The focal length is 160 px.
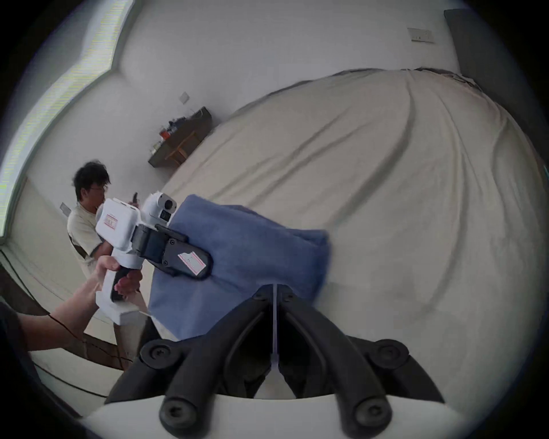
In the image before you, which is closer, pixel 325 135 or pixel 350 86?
pixel 325 135

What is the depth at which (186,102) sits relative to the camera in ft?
4.446

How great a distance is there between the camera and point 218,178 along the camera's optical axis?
494mm

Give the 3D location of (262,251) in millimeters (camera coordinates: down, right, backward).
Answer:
(34, -13, -175)

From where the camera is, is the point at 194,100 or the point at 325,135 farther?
the point at 194,100

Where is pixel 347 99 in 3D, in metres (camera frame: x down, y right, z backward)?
(-0.418, 0.253, -0.427)

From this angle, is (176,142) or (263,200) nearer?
(263,200)

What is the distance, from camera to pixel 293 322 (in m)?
0.068

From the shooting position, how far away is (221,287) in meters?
0.166

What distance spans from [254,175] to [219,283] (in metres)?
0.283

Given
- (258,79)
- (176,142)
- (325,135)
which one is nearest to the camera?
(325,135)

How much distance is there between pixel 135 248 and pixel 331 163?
344 millimetres

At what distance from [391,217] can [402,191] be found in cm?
4.9

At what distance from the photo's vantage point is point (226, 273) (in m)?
0.171

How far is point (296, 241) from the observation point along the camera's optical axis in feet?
0.597

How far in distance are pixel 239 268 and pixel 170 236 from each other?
10.0 centimetres

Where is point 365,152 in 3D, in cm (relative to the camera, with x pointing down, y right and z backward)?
(-12.7, 17.0, -25.8)

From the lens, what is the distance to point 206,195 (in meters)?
0.463

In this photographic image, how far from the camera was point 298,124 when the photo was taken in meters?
0.454

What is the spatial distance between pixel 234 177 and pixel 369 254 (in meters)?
0.383

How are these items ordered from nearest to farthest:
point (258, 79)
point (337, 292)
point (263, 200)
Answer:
point (337, 292), point (263, 200), point (258, 79)

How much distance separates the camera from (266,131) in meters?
0.542

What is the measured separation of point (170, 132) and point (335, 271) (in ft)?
5.936
